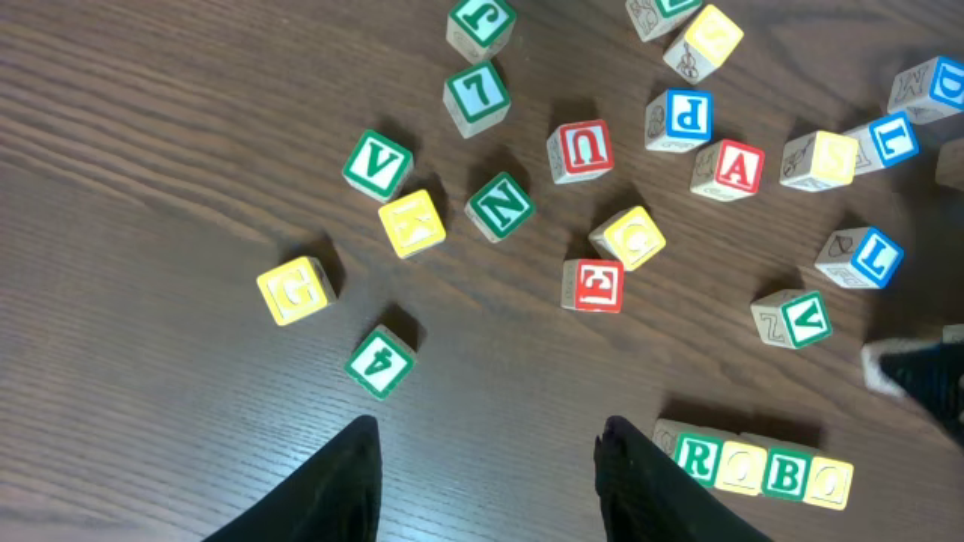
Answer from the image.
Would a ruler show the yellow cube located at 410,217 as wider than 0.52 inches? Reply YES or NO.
YES
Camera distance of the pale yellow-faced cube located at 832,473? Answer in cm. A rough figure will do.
approximately 31 centimeters
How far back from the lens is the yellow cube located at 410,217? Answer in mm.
approximately 277 millimeters
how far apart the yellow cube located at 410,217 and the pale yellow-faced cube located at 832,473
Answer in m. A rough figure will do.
approximately 0.31 meters
